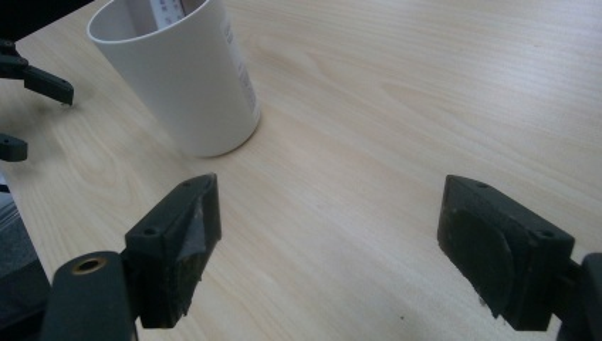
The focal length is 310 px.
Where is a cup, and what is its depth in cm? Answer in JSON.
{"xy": [178, 63], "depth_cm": 16.2}
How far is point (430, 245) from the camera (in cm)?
16.2
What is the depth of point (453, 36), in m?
0.264
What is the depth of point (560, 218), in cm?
15.8
